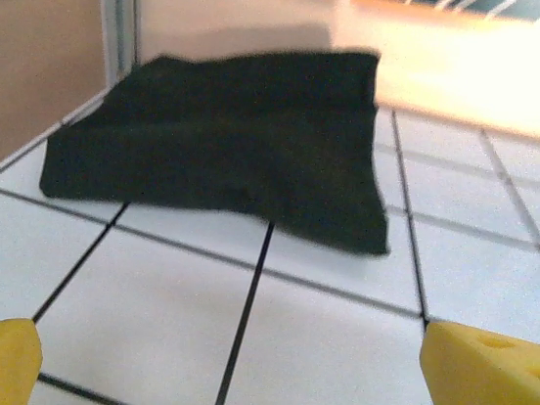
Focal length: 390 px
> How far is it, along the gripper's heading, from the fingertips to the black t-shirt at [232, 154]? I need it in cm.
17.7
